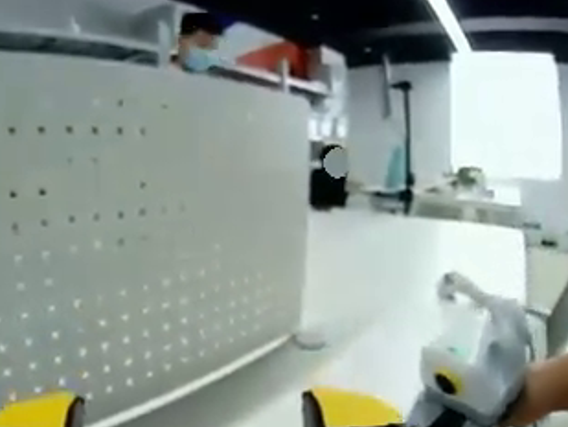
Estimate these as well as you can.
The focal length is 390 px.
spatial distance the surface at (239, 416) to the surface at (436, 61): 596.9 centimeters
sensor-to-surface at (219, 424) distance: 37.8 centimeters
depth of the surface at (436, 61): 527.1 centimeters
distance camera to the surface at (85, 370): 31.5 centimeters
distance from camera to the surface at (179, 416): 38.2 centimeters
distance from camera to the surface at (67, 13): 231.4 centimeters
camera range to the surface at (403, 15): 431.2 centimeters
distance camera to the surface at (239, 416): 39.6 centimeters
